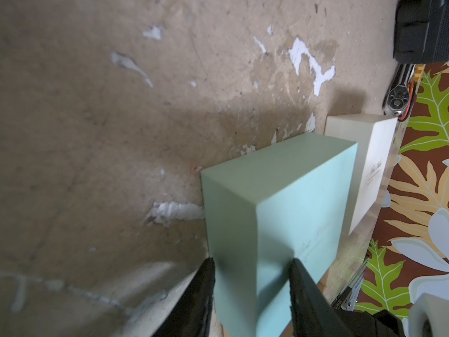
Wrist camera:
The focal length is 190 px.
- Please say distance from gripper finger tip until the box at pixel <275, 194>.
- About 1.9 inches.
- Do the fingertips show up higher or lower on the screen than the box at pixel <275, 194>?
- Lower.
